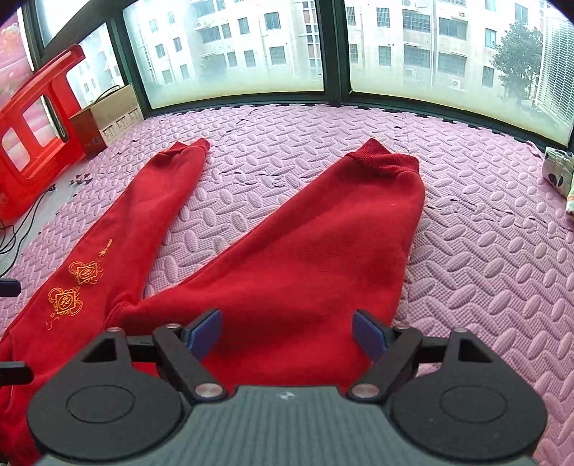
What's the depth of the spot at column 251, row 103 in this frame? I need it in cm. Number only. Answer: 55.9
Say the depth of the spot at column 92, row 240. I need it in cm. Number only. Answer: 27.1
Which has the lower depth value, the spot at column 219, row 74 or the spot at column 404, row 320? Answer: spot at column 404, row 320
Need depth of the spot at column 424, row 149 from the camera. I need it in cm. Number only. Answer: 33.0
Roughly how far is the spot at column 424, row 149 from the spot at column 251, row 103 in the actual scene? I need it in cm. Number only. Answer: 41.3
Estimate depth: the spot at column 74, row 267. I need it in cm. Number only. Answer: 23.4
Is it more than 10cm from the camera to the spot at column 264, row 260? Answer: Yep.
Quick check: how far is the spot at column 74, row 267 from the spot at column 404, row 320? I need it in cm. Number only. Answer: 33.4
